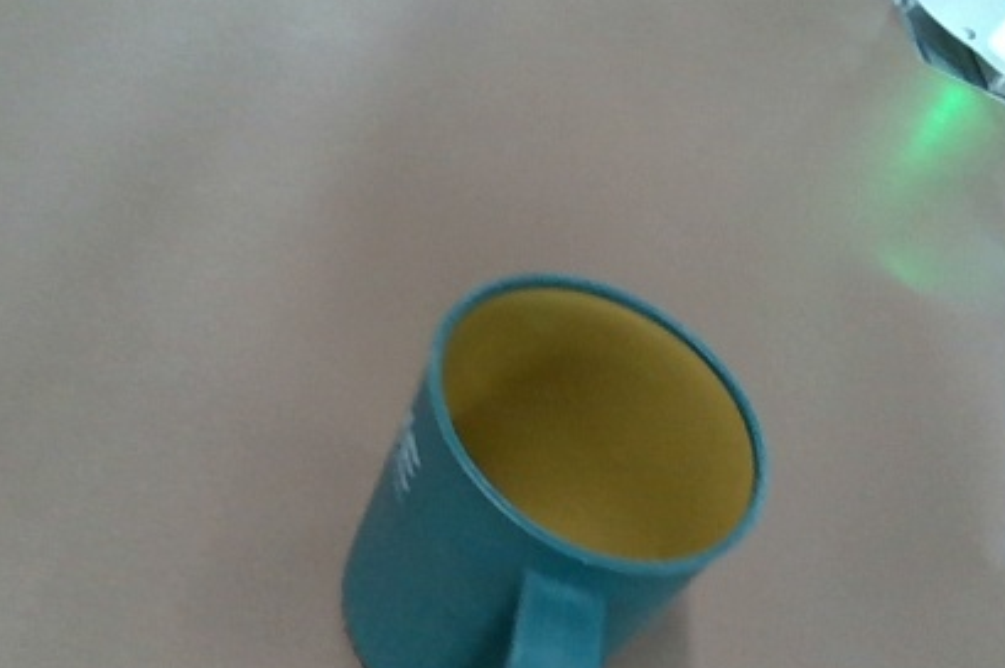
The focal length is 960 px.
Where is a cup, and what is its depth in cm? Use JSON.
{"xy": [576, 465], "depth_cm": 26.5}
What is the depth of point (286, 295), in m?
0.33
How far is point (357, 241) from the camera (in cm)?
36.2
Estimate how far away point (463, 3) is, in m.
0.52
